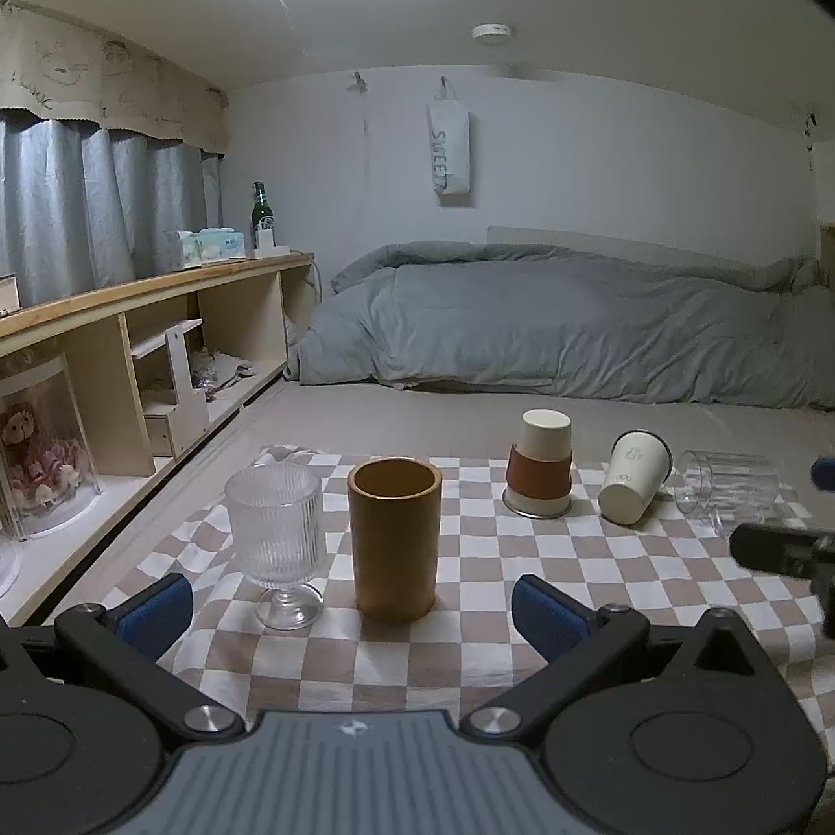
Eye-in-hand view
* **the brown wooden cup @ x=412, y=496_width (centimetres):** 7
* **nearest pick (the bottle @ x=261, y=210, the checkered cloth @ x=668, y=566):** checkered cloth
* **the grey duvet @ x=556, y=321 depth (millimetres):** 1119
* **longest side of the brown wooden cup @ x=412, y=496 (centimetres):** 13
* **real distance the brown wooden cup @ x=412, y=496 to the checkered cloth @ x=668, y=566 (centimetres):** 30
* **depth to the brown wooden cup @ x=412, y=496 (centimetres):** 33
